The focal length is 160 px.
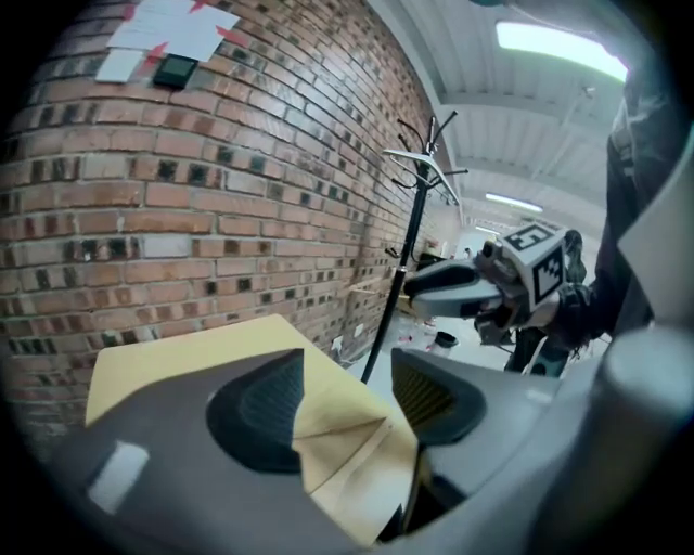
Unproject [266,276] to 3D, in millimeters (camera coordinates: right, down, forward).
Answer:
(-266, 9, 495)

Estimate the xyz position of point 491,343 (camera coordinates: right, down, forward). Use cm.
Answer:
(17.1, 8.3, 15.1)

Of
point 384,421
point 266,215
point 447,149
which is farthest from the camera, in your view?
point 447,149

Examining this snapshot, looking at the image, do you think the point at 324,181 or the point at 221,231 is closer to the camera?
the point at 221,231

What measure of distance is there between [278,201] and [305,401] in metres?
0.521

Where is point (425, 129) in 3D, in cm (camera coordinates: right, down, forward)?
(63.1, -119.2, 101.3)

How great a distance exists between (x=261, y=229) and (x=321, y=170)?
0.290 m

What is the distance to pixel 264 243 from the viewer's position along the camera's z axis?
455 mm

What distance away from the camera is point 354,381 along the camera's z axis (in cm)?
35.3

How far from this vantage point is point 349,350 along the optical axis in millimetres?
1165

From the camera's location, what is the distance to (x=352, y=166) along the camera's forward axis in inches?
24.02

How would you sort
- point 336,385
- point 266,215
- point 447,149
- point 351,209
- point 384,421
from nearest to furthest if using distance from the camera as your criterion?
point 384,421 → point 336,385 → point 266,215 → point 351,209 → point 447,149

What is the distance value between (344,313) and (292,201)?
0.662 meters

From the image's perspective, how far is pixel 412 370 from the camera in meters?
0.069

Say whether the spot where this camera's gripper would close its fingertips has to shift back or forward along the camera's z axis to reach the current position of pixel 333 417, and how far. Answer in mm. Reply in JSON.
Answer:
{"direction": "forward", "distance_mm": 149}

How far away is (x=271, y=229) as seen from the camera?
458 millimetres

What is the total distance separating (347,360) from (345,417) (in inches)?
40.05

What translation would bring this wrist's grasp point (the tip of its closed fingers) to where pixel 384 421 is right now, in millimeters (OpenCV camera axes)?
(66, 255, 160)

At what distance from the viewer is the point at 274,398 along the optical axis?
6.4 centimetres

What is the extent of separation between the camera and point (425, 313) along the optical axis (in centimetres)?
16.3

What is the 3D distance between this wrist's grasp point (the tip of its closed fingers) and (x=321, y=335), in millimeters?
784

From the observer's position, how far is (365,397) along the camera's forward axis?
0.314 m

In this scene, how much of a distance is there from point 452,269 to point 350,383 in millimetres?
333

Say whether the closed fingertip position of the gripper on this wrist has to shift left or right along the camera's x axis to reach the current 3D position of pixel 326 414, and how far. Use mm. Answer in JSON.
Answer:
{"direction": "left", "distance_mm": 51}

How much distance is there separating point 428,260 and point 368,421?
69.23 inches

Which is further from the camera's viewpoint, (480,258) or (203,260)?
(203,260)

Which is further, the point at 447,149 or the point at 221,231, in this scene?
the point at 447,149
